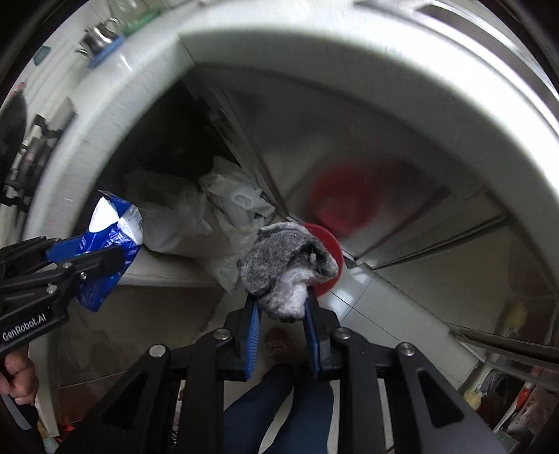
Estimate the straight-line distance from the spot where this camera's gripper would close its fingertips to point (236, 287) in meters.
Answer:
0.734

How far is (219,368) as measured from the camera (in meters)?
0.061

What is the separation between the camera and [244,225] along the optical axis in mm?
742

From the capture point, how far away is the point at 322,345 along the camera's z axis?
7.0 cm

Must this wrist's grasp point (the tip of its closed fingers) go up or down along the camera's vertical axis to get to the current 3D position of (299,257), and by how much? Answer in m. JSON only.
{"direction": "up", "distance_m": 0.027}

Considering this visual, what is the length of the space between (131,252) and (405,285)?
703 mm

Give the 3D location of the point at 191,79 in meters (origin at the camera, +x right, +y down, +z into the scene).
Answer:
(-0.104, -0.186, 0.182)

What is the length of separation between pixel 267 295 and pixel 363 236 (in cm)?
37.8

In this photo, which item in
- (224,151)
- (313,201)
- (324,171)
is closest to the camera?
(324,171)

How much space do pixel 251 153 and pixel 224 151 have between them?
0.226 m

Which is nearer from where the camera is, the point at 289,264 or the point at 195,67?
the point at 289,264

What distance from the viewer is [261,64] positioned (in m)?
0.116

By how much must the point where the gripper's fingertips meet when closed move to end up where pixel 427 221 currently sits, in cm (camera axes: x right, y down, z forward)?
(15.8, -5.5, 6.1)

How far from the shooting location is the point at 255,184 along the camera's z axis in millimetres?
617

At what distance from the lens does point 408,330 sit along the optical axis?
0.706 metres

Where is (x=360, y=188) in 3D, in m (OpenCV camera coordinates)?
(0.097, -0.061, 0.241)

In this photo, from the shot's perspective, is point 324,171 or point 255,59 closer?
point 255,59

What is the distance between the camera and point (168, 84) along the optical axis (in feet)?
0.504

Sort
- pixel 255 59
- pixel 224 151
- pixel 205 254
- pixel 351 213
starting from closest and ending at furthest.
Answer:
pixel 255 59
pixel 351 213
pixel 224 151
pixel 205 254

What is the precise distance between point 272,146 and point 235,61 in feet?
0.551

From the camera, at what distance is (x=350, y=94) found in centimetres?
10.1

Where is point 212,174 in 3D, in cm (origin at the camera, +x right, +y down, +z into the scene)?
(-19.0, -18.0, 55.9)

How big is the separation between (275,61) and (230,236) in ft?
2.198

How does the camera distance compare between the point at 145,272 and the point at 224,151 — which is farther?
the point at 224,151

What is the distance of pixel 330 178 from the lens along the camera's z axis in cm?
27.3

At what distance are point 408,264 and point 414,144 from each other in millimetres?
351

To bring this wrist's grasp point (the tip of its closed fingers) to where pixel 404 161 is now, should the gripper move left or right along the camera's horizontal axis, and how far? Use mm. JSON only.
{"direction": "right", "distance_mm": 91}
